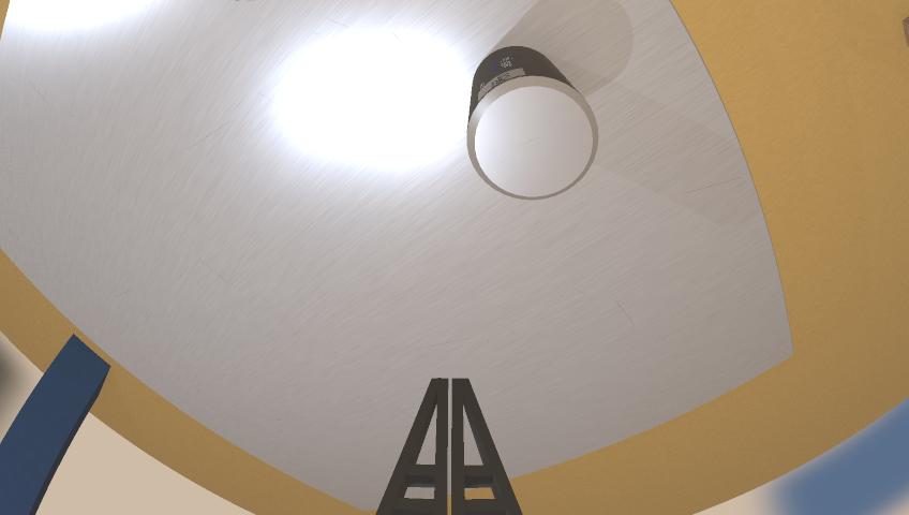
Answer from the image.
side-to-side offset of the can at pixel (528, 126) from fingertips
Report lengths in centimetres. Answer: Something like 3.6 cm to the right.
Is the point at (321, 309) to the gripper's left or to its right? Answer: Left, that's it.
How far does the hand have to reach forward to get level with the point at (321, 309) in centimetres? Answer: 26.0 cm more.
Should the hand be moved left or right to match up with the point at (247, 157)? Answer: Pretty sure it's left.
